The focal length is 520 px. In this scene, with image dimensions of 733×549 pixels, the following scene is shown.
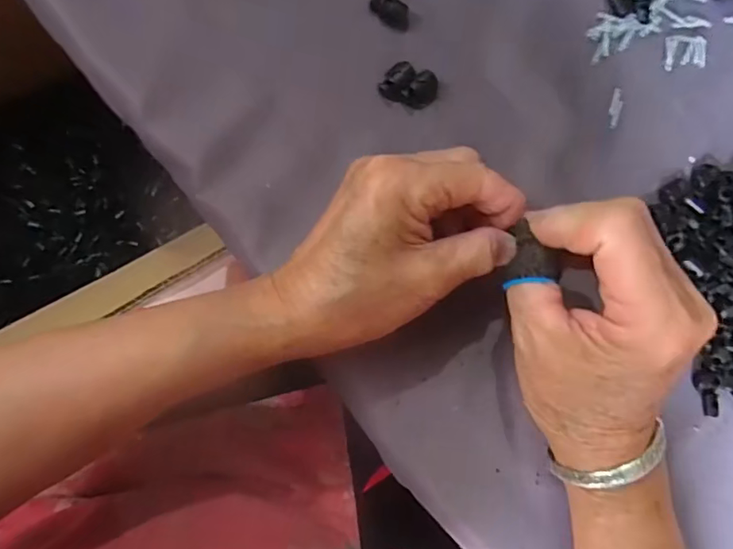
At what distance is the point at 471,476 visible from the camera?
11.13 inches

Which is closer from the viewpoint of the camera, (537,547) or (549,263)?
(549,263)

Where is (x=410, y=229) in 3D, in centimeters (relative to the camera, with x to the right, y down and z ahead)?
(1.8, -1.9, 21.9)

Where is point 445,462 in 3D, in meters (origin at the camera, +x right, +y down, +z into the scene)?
(0.043, 0.104, 0.282)

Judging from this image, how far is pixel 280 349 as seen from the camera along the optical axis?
0.226m

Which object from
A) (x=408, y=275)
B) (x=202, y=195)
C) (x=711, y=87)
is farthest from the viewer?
(x=711, y=87)

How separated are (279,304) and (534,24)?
22.2cm

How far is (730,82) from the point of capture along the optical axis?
322 millimetres

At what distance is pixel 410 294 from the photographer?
224 mm

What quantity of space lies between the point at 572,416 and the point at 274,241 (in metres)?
0.165

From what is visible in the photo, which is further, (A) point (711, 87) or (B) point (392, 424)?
(A) point (711, 87)

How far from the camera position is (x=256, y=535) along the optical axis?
303 millimetres

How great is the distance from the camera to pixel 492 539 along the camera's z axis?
0.926 feet

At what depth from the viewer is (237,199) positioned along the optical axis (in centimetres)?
27.2

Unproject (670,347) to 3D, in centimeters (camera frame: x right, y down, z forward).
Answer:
(11.3, 2.7, 19.3)

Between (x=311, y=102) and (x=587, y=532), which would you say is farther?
(x=311, y=102)

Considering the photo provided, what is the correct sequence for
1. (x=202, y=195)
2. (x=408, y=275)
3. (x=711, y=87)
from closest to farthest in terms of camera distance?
(x=408, y=275) < (x=202, y=195) < (x=711, y=87)

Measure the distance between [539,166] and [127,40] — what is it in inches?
9.03

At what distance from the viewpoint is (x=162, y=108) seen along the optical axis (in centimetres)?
27.1

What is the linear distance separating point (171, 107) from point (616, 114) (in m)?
0.249

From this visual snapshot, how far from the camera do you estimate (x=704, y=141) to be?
1.048 feet

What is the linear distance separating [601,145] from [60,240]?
665 mm

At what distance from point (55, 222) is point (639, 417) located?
719mm
